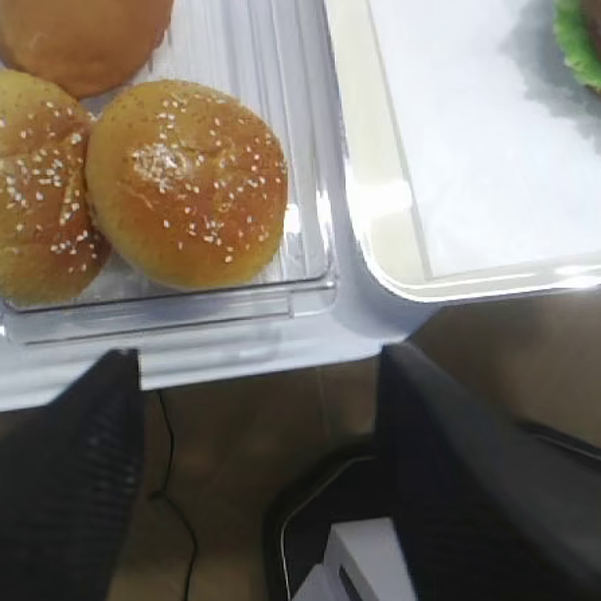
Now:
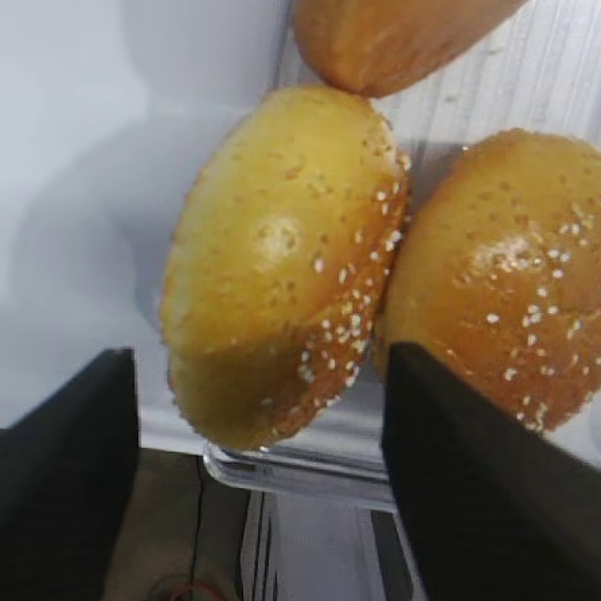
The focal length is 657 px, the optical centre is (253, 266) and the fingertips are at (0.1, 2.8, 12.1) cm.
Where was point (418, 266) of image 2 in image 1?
[93, 147]
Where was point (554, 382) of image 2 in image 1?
[205, 199]
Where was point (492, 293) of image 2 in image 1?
[131, 141]
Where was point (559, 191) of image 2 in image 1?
[163, 90]
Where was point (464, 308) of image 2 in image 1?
[119, 155]
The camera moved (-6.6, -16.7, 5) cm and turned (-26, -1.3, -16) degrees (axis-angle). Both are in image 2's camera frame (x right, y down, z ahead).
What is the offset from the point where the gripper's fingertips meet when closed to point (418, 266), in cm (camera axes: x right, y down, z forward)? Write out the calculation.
Same point in image 1: (93, 147)
Lens distortion: small
With the camera's turn undone = (93, 147) rotated by (26, 1.3, 16) degrees = (169, -262)
Shift in y = -262 - 266 = -528 px
Pixels from centre = -262 - 266 = -528 px
Depth = (focal length × move down - pixels from centre × move ahead) / shift = (657 × (-16.7) - (-528) × 5) / (-528) = (-10971.9 - (-2640)) / (-528) = -8331.9 / (-528) = 15.8 cm
Right of the camera = (x - centre x) × depth / focal length = (418 - 253) × 15.8 / 657 = 4.0 cm
Down from the camera = (y - centre y) × depth / focal length = (266 - 266) × 15.8 / 657 = 0.0 cm
From the fingertips = (right, down, depth) - fingertips = (4.0, 0.0, 15.8) - (0.1, 2.8, 12.1) = (3.9, -2.8, 3.7) cm
Between the fingers? no
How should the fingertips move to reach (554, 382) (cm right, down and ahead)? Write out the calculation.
Same point in image 1: (205, 199)
Lens distortion: small
With the camera's turn undone = (205, 199) rotated by (26, 1.3, 16) degrees = (284, -148)
Shift in y = -148 - 382 = -530 px
Pixels from centre = -148 - 266 = -414 px
Depth = (focal length × move down - pixels from centre × move ahead) / shift = (657 × (-16.7) - (-414) × 5) / (-530) = (-10971.9 - (-2070)) / (-530) = -8901.9 / (-530) = 16.8 cm
Right of the camera = (x - centre x) × depth / focal length = (554 - 253) × 16.8 / 657 = 7.7 cm
Down from the camera = (y - centre y) × depth / focal length = (382 - 266) × 16.8 / 657 = 3.0 cm
From the fingertips = (right, down, depth) - fingertips = (7.7, 3.0, 16.8) - (0.1, 2.8, 12.1) = (7.6, 0.2, 4.7) cm
Between the fingers? no
